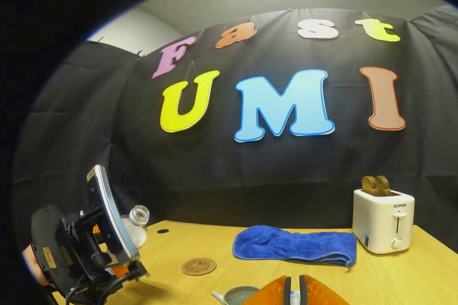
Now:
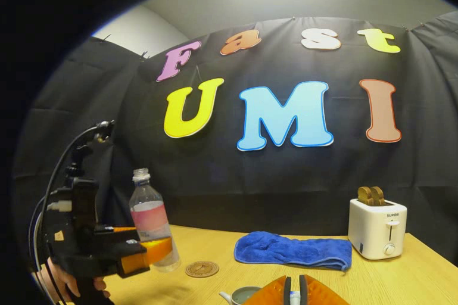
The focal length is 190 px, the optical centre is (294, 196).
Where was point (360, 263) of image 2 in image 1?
[365, 257]
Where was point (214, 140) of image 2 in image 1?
[211, 133]
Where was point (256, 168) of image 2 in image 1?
[255, 159]
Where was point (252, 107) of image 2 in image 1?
[249, 97]
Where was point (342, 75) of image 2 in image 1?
[342, 64]
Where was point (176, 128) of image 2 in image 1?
[172, 123]
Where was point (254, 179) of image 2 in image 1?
[253, 171]
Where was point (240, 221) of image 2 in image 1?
[239, 215]
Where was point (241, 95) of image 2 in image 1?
[237, 86]
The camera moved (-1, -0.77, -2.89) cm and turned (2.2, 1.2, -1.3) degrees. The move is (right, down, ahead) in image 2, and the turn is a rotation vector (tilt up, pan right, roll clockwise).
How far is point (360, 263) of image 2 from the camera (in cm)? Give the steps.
Same point in image 1: (365, 257)
Lens distortion: too large to triangulate
Depth by eye ~ 44.5 cm
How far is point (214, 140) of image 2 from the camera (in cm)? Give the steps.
Same point in image 1: (211, 133)
Lens distortion: too large to triangulate
Depth by eye ~ 67.1 cm
